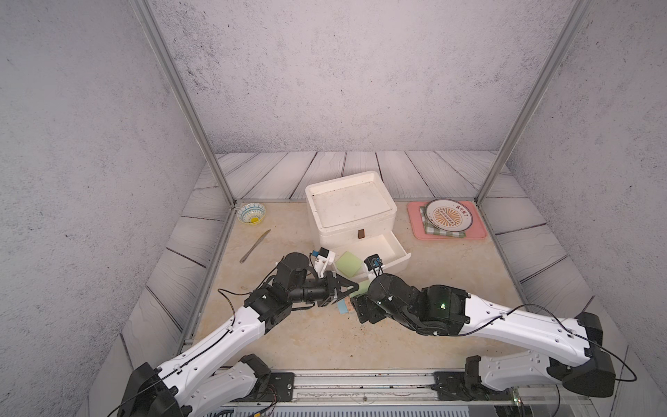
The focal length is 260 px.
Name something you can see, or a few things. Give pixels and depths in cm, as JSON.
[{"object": "pink tray", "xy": [477, 230], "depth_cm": 111.2}, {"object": "yellow blue patterned bowl", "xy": [250, 213], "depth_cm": 117.0}, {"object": "green checkered cloth", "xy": [429, 229], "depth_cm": 110.4}, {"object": "orange patterned plate", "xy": [450, 215], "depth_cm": 116.0}]
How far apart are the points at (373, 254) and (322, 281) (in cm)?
14.7
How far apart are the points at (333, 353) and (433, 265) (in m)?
0.491
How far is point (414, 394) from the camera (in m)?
0.732
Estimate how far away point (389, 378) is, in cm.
76.1
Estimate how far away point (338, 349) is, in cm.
81.7
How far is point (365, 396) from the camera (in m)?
0.733
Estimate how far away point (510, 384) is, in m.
0.576
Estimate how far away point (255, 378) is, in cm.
62.5
